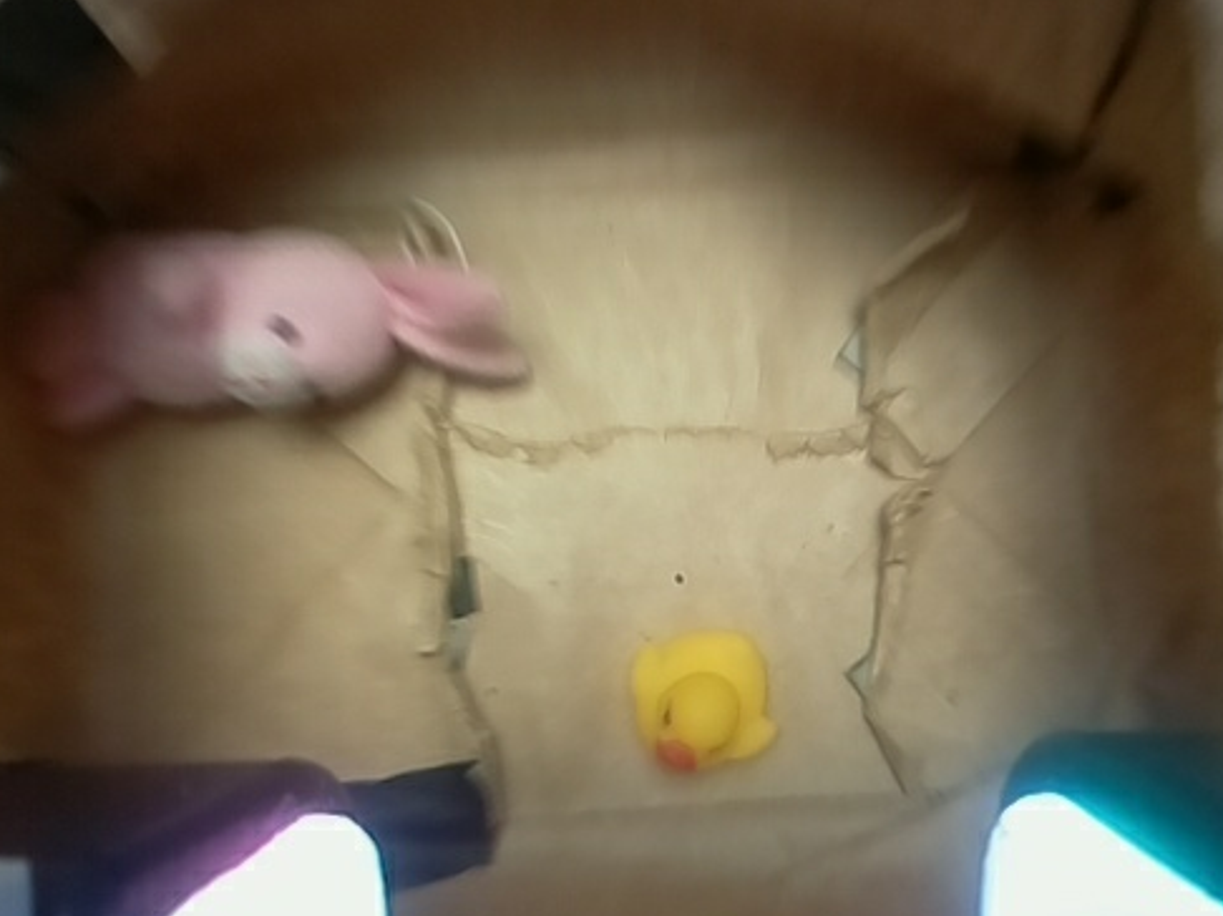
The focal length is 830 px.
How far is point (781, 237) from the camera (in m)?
0.207
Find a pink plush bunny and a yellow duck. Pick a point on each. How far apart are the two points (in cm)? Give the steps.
Pink plush bunny: pixel (197, 318), depth ≈ 16.6 cm
Yellow duck: pixel (700, 685), depth ≈ 18.2 cm
Offset across the image ≈ 13.0 cm
Depth offset = 18.2 - 16.6 = 1.6 cm
Distance = √(offset across the image² + depth offset²) = √(13.0² + 1.6²) = 13.1 cm
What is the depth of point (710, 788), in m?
0.199
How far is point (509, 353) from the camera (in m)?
0.198
